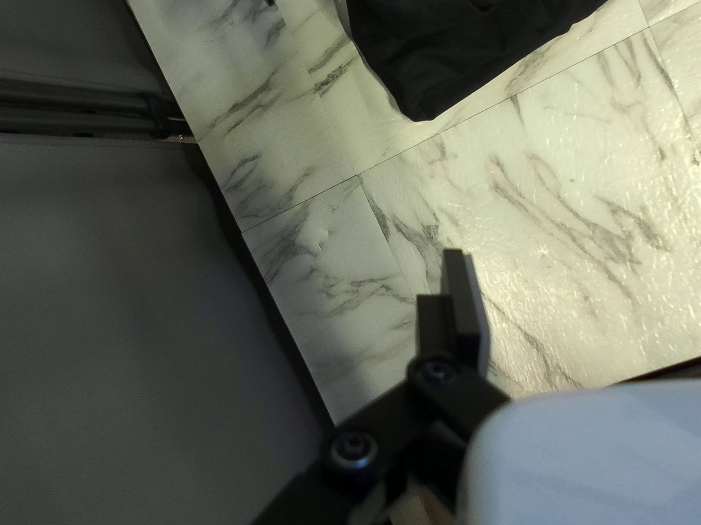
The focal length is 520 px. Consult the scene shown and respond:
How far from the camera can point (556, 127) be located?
1.634 ft

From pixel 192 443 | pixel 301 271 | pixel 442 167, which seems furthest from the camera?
pixel 301 271

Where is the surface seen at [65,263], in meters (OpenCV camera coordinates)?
(-0.225, 0.001, 0.447)

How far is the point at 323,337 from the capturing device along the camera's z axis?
2.022 ft

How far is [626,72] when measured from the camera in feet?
1.542

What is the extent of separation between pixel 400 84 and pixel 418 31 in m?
0.050

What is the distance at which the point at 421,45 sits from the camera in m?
0.500

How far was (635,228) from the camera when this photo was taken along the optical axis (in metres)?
0.489

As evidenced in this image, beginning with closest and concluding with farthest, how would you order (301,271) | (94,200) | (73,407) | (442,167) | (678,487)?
(678,487) → (73,407) → (94,200) → (442,167) → (301,271)

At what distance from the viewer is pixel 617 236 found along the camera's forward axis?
49.6cm

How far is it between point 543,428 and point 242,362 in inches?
20.53

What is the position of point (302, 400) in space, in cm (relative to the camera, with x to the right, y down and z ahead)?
(-5.6, 16.2, 62.8)

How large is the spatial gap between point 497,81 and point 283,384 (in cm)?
39.3

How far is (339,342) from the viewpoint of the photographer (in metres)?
0.611

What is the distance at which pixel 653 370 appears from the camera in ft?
1.657

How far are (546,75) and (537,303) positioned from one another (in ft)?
0.727

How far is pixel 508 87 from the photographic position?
506 millimetres

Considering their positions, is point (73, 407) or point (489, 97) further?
point (489, 97)

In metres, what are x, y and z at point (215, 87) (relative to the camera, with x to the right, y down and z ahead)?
(-0.145, -0.191, 0.605)

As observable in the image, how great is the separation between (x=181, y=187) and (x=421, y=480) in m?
0.560

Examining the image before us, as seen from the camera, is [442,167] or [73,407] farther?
[442,167]

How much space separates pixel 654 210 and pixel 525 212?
118 millimetres

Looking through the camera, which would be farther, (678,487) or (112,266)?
(112,266)
